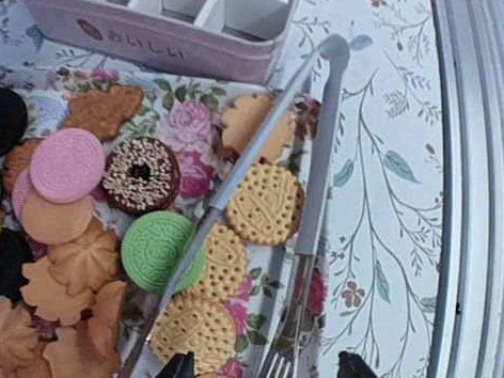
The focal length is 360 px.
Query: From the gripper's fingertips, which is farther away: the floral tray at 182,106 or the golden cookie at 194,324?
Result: floral tray
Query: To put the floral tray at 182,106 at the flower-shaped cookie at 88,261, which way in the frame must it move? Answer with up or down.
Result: down
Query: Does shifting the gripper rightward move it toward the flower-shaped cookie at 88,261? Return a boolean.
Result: false
